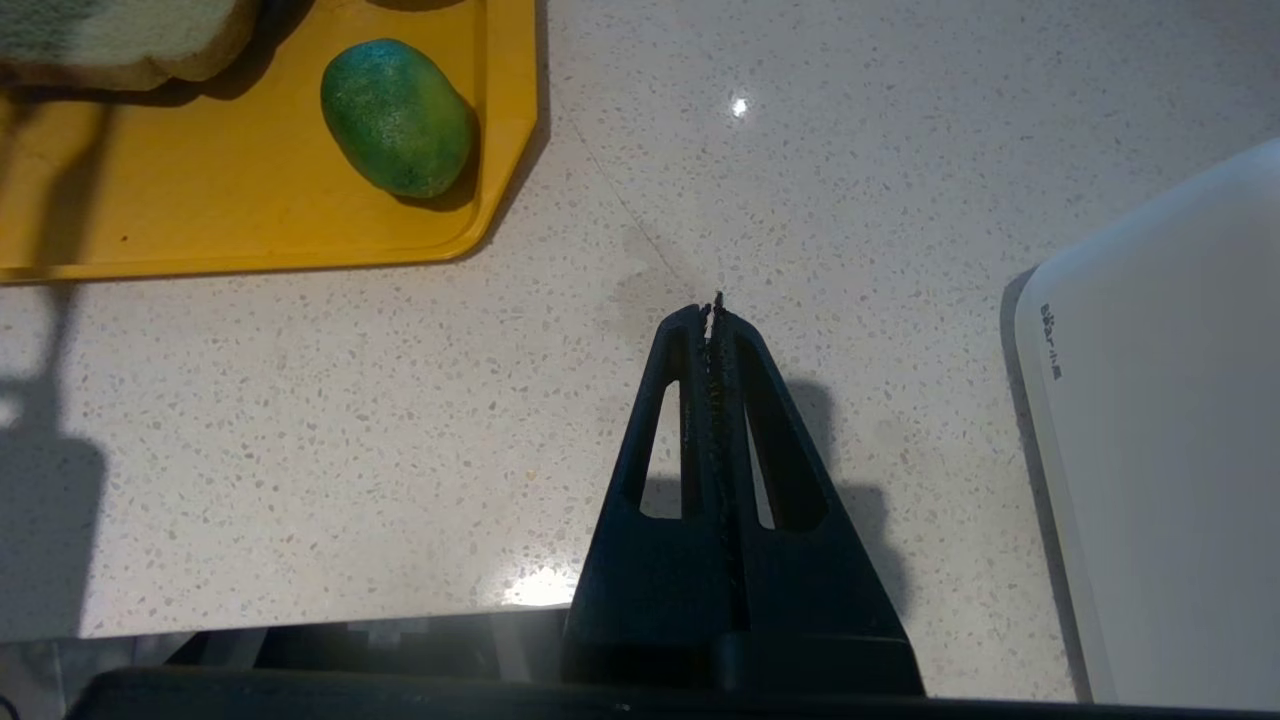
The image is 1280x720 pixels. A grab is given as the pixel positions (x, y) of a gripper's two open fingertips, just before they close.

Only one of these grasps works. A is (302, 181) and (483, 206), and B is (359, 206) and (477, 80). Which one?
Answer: B

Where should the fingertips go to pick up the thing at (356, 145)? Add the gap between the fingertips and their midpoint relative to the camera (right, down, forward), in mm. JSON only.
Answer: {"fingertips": [[326, 169], [482, 92]], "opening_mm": 83, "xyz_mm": [-115, -113, 307]}

